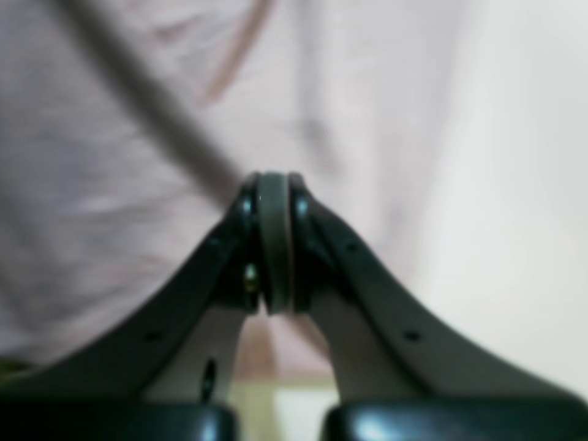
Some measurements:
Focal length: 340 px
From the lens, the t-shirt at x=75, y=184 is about 19.2 cm away.
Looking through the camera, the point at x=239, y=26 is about 21.4 cm away.
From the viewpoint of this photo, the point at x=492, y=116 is 21.4 cm away.
